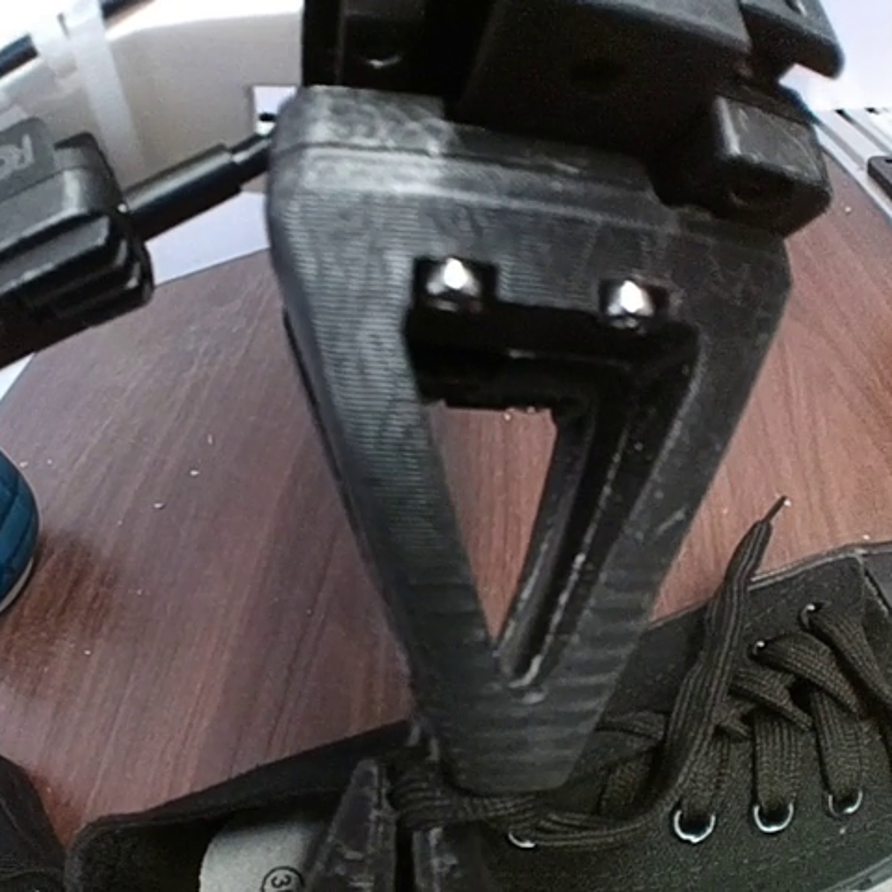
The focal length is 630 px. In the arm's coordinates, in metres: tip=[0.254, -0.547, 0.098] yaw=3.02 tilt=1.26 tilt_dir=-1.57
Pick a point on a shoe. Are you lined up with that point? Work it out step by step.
Shoe: at (783, 744)
Going straight down, the gripper lands at: (506, 862)
Gap right in the picture ~ 0.069 m
Gap up in the picture ~ 0.003 m
Picture right, in the arm's axes = (cos(yaw), sin(yaw)) = (cos(3.02), sin(3.02)) = (-0.993, 0.121)
Picture up, in the arm's axes = (-sin(yaw), cos(yaw)) = (-0.121, -0.993)
Move = gap right * picture right + gap up * picture up = 0.069 * (-0.993, 0.121) + 0.003 * (-0.121, -0.993) = (-0.069, 0.005) m
New position = tip + move = (0.254, -0.547) + (-0.069, 0.005) = (0.185, -0.542) m
Length of the move = sqrt((-0.069)**2 + 0.005**2) = 0.069 m
Lined up (within 0.02 m)? 0.069 >= 0.02, so no
